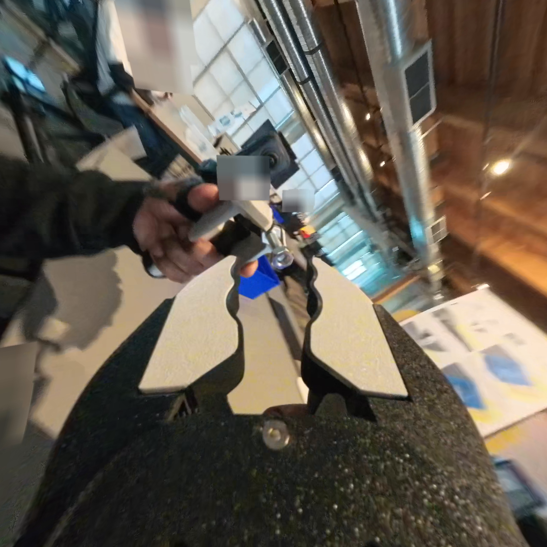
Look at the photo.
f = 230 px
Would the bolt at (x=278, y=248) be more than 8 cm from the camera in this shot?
yes
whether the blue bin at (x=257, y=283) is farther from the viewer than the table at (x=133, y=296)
yes
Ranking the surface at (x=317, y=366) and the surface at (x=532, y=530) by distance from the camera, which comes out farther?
the surface at (x=532, y=530)
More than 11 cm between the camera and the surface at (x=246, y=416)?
no
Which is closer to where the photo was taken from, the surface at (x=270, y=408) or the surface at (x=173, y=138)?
the surface at (x=270, y=408)
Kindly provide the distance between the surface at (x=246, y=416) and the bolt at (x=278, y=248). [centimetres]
10.6 cm
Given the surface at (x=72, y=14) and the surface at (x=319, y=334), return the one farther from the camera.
the surface at (x=72, y=14)
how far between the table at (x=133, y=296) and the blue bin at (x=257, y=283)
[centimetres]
33.7 cm
